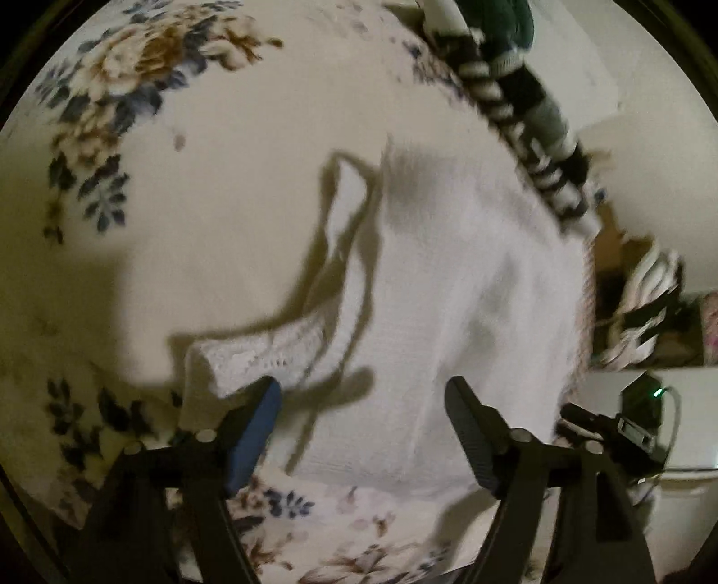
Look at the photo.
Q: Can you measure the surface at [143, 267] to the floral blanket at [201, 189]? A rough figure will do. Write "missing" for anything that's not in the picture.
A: 70 millimetres
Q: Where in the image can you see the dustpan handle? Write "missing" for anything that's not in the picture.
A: missing
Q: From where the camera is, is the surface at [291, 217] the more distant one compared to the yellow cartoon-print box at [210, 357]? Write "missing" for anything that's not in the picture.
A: missing
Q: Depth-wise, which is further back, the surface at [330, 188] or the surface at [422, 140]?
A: The surface at [422, 140]
